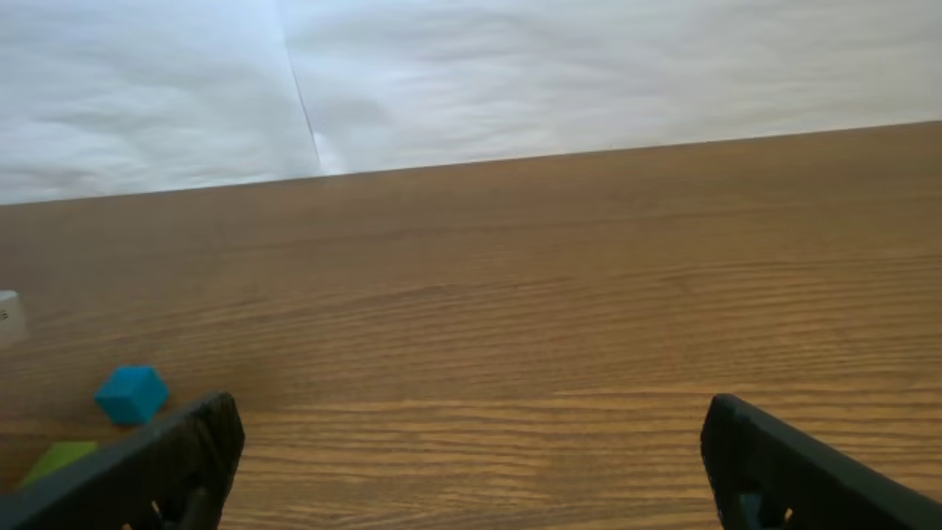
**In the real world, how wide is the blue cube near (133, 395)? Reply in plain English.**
I'd say 3.9 centimetres.

